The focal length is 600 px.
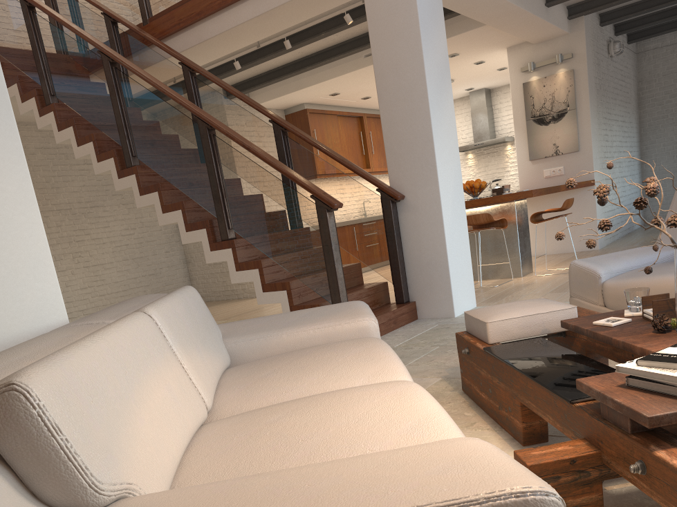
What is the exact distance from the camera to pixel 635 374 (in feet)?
4.84

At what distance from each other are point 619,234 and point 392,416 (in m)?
8.89

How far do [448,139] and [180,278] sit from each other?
6.19 meters

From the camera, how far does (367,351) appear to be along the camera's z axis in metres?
2.20

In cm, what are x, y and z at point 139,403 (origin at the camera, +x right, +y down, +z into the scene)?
(-45, 34, 134)

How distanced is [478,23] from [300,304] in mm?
4516

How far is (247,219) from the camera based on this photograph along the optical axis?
4.87 meters

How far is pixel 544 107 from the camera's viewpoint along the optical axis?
8480 millimetres

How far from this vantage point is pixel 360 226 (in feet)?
17.5

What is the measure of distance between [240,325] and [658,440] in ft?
6.41

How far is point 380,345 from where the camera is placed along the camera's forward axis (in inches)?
89.4

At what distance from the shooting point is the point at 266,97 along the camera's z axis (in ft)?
31.0

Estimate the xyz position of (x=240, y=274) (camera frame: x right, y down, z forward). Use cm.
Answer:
(-79, 17, 493)

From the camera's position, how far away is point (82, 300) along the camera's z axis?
28.2ft

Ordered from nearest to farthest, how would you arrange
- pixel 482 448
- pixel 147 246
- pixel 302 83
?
pixel 482 448 → pixel 302 83 → pixel 147 246

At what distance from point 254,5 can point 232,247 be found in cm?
244

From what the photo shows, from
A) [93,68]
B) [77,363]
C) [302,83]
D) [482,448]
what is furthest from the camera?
[302,83]

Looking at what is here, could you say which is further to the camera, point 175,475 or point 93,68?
point 93,68

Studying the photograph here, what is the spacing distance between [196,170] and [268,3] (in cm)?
182

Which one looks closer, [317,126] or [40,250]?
[40,250]

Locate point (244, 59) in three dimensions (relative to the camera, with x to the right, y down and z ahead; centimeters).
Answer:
(-113, -229, 777)

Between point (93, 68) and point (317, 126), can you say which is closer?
point (93, 68)

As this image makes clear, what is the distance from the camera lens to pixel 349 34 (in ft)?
25.4
